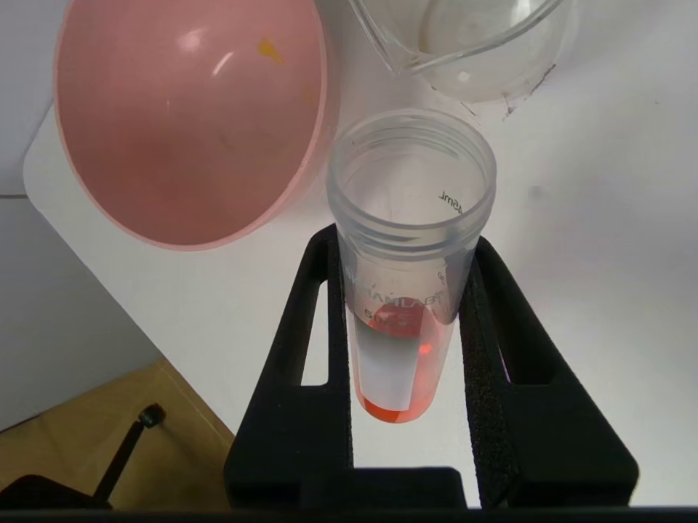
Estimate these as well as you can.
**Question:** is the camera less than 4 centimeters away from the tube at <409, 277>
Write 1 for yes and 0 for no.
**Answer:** 0

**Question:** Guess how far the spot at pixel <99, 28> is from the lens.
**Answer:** 24.0 centimeters.

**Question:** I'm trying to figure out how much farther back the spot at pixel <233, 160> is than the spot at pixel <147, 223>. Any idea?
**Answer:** 4.5 centimeters.

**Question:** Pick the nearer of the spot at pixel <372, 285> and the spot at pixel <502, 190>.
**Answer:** The spot at pixel <372, 285>.

